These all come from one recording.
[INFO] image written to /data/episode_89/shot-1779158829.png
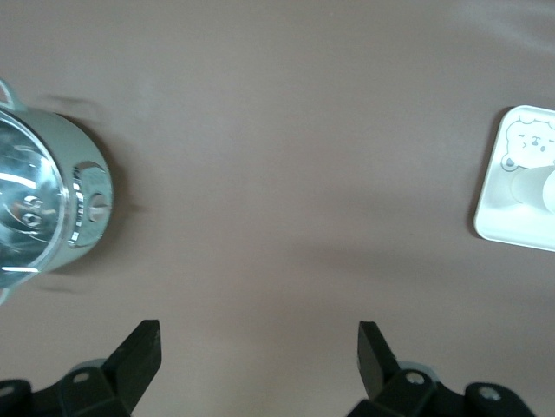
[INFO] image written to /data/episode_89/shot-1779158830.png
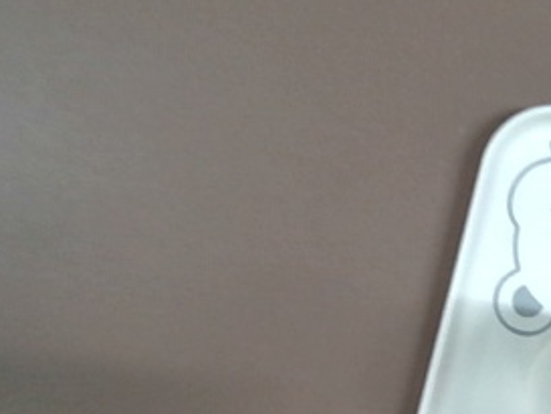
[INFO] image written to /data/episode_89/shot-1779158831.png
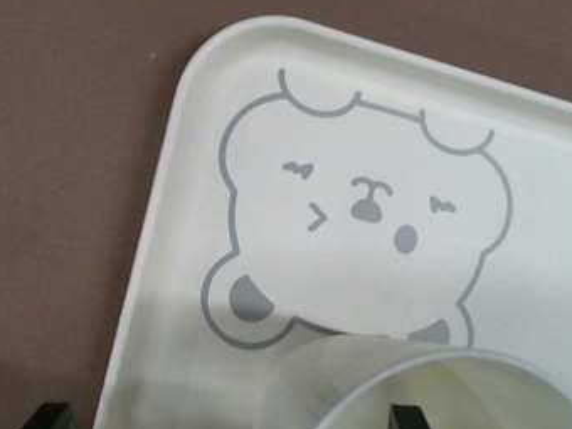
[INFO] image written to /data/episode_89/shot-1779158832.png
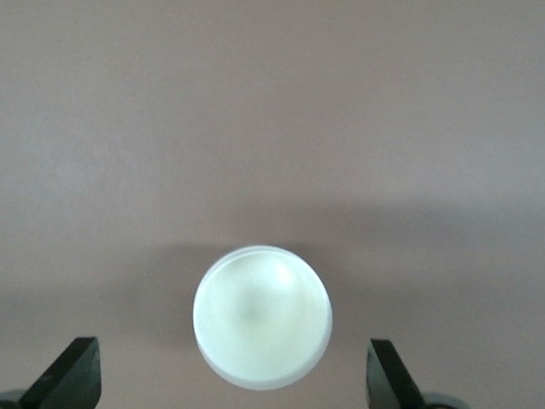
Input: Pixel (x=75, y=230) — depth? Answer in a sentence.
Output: I'd estimate 32.2 cm.
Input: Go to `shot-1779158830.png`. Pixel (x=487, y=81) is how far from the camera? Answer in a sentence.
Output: Its depth is about 35.5 cm.
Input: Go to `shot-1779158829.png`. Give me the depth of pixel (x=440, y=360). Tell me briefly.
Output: Looks like 60.4 cm.
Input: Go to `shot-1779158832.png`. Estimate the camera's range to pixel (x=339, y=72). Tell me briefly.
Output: Close to 34.1 cm.
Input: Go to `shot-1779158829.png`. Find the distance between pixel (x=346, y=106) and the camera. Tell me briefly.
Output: 53.5 cm.
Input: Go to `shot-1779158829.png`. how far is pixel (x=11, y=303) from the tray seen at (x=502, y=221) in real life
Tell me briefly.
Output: Just about 85.5 cm.
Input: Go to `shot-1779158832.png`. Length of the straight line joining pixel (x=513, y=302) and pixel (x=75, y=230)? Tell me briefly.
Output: Roughly 33.8 cm.
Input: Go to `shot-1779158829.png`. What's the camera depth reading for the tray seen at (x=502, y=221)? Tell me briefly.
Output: 56.3 cm or so.
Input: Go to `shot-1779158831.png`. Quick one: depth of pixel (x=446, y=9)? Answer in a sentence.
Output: I'd say 22.8 cm.
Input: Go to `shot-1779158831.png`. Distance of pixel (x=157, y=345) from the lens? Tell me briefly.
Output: Depth: 20.1 cm.
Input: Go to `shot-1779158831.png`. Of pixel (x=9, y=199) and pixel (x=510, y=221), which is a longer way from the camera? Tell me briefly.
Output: Pixel (x=510, y=221).
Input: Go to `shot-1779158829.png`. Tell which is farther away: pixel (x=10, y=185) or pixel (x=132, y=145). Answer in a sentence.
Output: Pixel (x=132, y=145) lies farther out.
